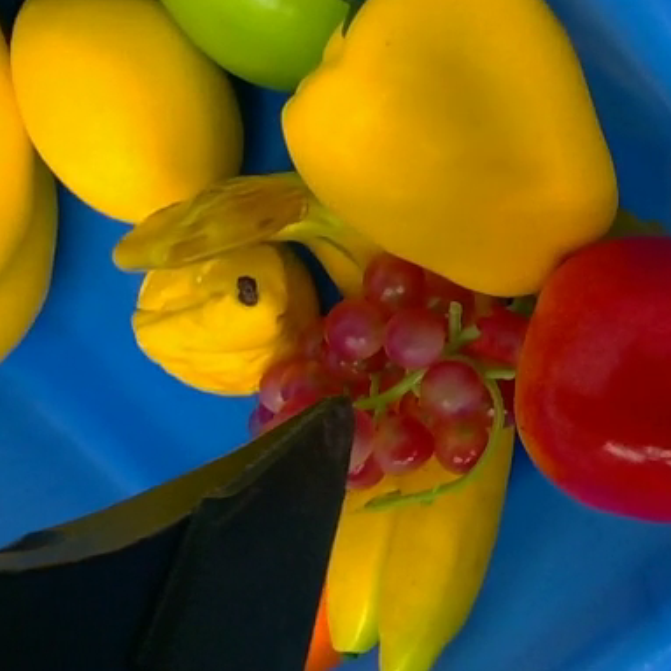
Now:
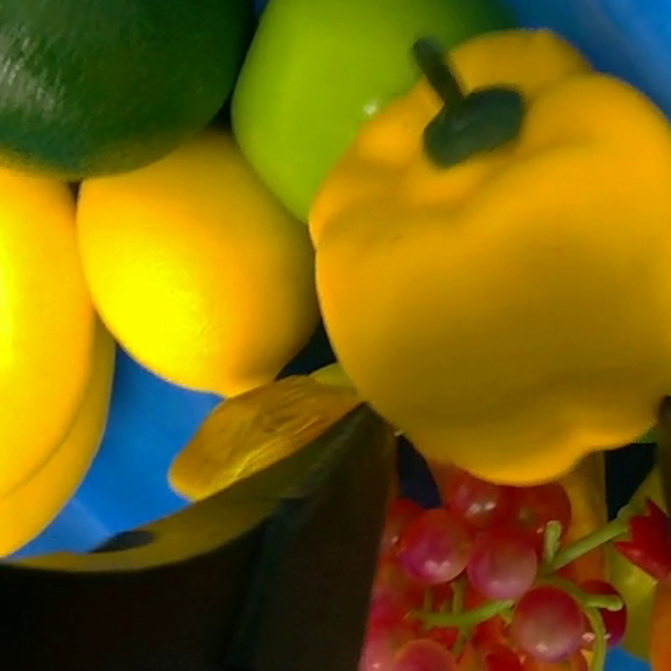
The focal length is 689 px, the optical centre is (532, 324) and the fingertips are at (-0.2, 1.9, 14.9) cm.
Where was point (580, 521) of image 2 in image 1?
[481, 308]
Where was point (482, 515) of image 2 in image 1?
[394, 299]
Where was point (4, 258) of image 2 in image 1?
out of view
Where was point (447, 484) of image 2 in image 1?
[366, 274]
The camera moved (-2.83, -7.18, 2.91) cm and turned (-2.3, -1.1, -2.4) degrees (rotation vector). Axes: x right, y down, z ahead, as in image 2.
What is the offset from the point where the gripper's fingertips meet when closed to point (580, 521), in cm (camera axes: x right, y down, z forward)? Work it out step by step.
Same point in image 1: (481, 308)
Lens distortion: small
Corrected for the turn = (481, 308) rotated by (2.3, 1.1, 2.4) degrees = (495, 278)
Parallax in y = 278 - 521 = -243 px
Pixels from centre = 278 - 324 = -46 px
Depth = (focal length * move down - pixels from centre * move ahead) / parallax = (689 * (-7.18) - (-46) * 2.91) / (-243) = (-4947.02 - (-133.86)) / (-243) = -4813.16 / (-243) = 19.8 cm
Right of the camera = (x - centre x) * depth / focal length = (580 - 532) * 19.8 / 689 = 1.4 cm
Down from the camera = (y - centre y) * depth / focal length = (521 - 324) * 19.8 / 689 = 5.7 cm
From the fingertips = (right, down, depth) - fingertips = (1.4, 5.7, 19.8) - (-0.2, 1.9, 14.9) = (1.6, 3.8, 4.9) cm
Between the fingers? no
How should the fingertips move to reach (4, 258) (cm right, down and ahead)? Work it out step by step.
Same point in image 1: out of view, so can't triangulate
Depth by eye ~ 18.0 cm
Right of the camera ~ -14.0 cm
Down from the camera ~ -1.8 cm
From the fingertips = (right, down, depth) - fingertips = (-14.0, -1.8, 18.0) - (-0.2, 1.9, 14.9) = (-13.8, -3.7, 3.1) cm
Between the fingers? no
